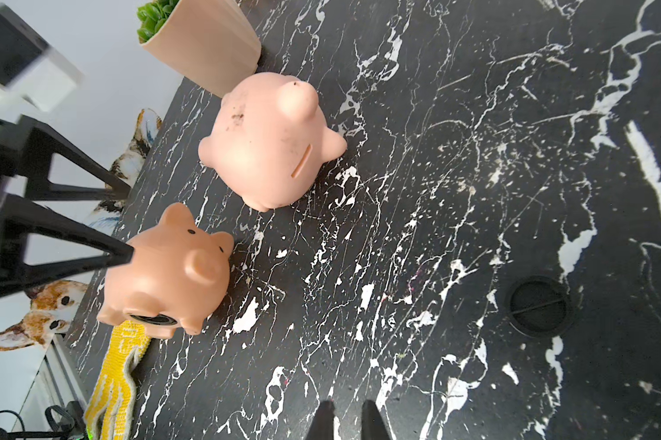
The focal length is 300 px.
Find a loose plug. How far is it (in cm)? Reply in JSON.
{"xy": [539, 309], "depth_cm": 18.2}
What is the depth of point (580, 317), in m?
0.171
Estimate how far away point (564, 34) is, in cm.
22.4
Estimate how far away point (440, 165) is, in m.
0.248
